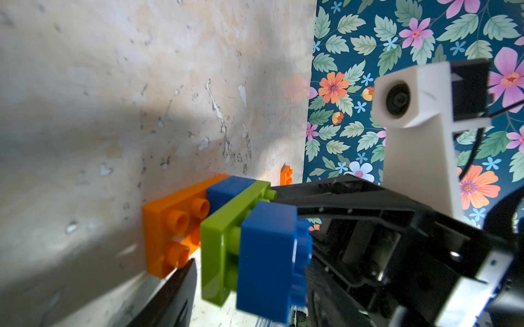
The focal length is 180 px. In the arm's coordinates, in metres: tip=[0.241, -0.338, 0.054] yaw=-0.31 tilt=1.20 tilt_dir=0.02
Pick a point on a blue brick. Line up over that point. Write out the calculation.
Blue brick: pixel (219, 198)
Going straight down, the gripper lands at: (187, 249)
Error right in the image ≈ 0.004 m
Error up in the image ≈ 0.032 m
Image right, in the arm's axes = (cos(yaw), sin(yaw)) = (cos(-0.31), sin(-0.31)) = (0.952, -0.305)
Image up, in the arm's axes = (-sin(yaw), cos(yaw)) = (0.305, 0.952)
Move = error right × image right + error up × image up = 0.004 × (0.952, -0.305) + 0.032 × (0.305, 0.952) = (0.014, 0.029) m
New position = tip + move = (0.241, -0.338) + (0.014, 0.029) = (0.255, -0.309) m
Length of the move = √(0.014² + 0.029²) = 0.032 m
Lined up to begin with (within 0.02 m)? 0.032 ≥ 0.02, so no
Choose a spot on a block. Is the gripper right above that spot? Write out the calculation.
Block: pixel (173, 215)
Going straight down, the gripper lands at: (187, 249)
Error right in the image ≈ -0.023 m
Error up in the image ≈ 0.032 m
Image right, in the arm's axes = (cos(yaw), sin(yaw)) = (cos(-0.31), sin(-0.31)) = (0.952, -0.305)
Image up, in the arm's axes = (-sin(yaw), cos(yaw)) = (0.305, 0.952)
Move = error right × image right + error up × image up = -0.023 × (0.952, -0.305) + 0.032 × (0.305, 0.952) = (-0.012, 0.037) m
New position = tip + move = (0.241, -0.338) + (-0.012, 0.037) = (0.229, -0.301) m
Length of the move = √((-0.012)² + 0.037²) = 0.039 m
Lined up (within 0.02 m)? 0.039 ≥ 0.02, so no
